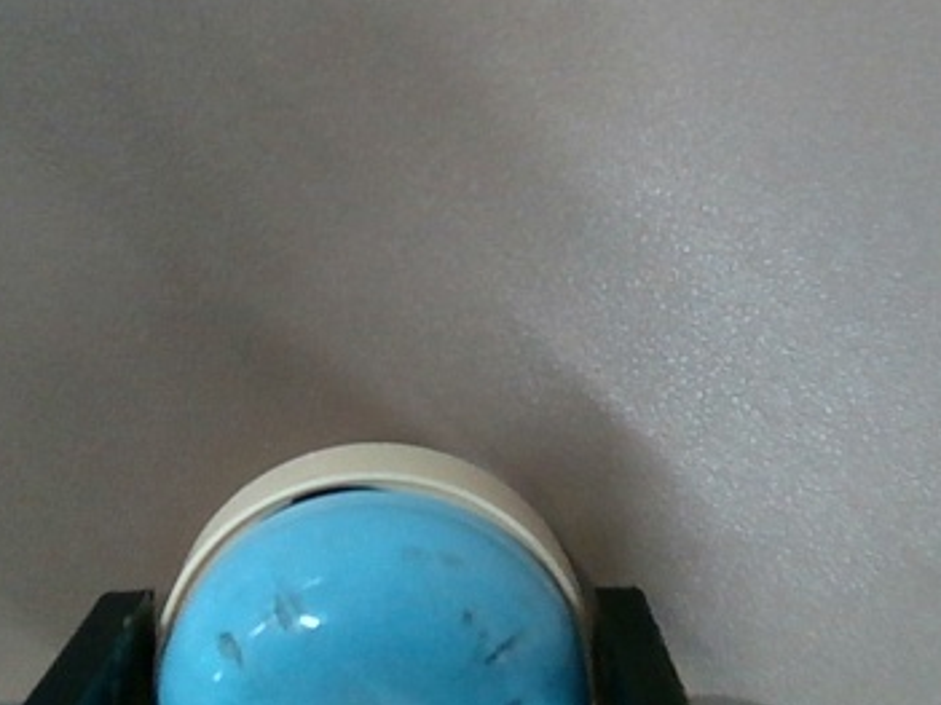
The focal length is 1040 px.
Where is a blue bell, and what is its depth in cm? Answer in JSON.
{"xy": [371, 668], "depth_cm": 12.3}
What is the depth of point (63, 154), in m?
0.150
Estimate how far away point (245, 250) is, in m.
0.152
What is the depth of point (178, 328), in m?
0.153
